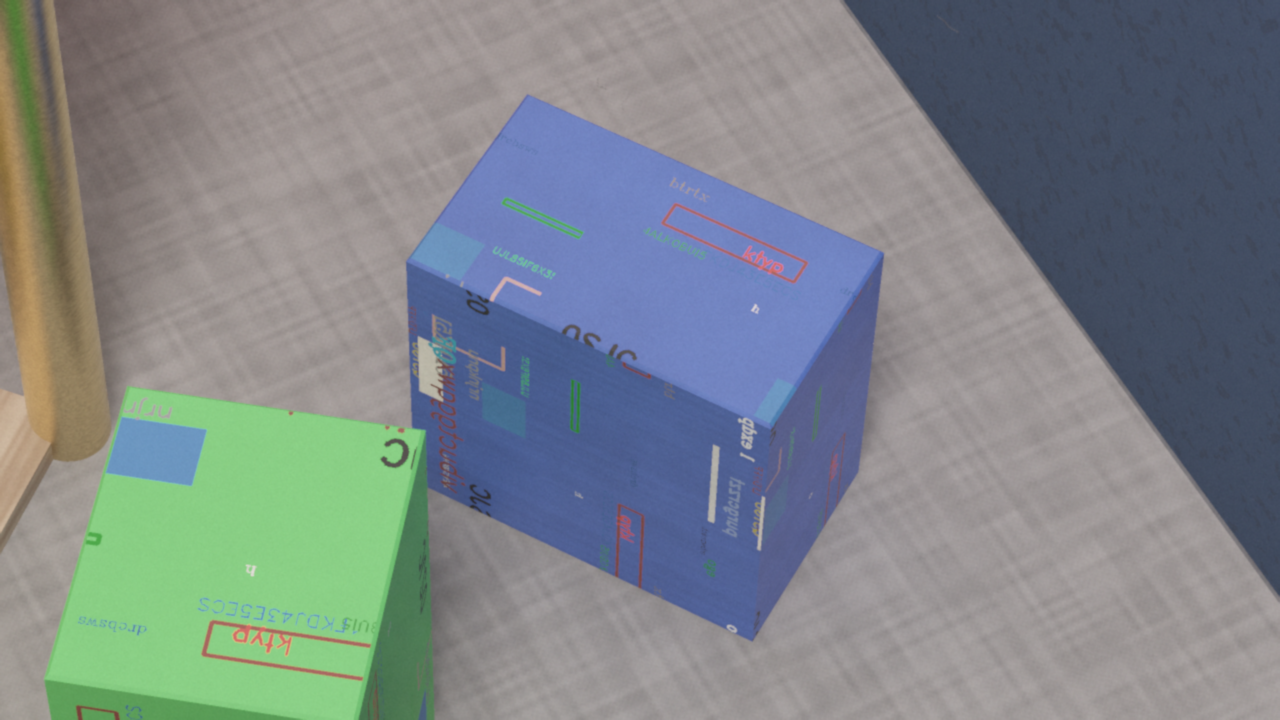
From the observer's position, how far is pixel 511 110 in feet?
3.563

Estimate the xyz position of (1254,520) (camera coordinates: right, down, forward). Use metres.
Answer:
(0.183, 0.048, 1.271)

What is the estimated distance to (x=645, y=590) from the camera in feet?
3.290

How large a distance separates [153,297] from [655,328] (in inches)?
6.57

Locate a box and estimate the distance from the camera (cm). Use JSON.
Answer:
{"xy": [640, 363], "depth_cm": 93.2}

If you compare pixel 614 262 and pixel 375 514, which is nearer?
pixel 375 514

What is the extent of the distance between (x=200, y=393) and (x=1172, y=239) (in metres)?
0.341

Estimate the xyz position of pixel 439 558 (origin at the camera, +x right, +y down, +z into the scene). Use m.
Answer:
(-0.047, 0.047, 1.008)

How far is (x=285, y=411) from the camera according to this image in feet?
2.898

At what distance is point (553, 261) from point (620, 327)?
23mm

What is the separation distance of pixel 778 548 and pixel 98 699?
192mm

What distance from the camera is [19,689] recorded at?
984mm

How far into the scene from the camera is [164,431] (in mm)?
880

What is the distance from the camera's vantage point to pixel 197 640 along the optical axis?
851 millimetres

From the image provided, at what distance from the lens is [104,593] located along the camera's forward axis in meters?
0.857

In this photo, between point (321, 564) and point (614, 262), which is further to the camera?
point (614, 262)

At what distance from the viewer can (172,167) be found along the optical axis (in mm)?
1073
